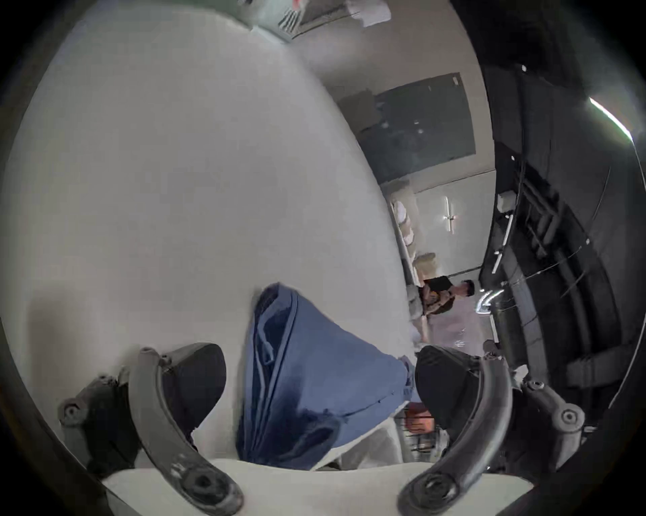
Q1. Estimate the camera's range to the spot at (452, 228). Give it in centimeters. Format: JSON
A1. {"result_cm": 370}

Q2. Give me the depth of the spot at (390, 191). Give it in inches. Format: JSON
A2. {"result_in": 118}

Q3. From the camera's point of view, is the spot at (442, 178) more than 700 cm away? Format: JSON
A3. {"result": false}

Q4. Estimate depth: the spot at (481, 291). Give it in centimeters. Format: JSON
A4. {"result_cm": 519}

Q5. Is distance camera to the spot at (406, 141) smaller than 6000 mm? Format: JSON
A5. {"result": true}

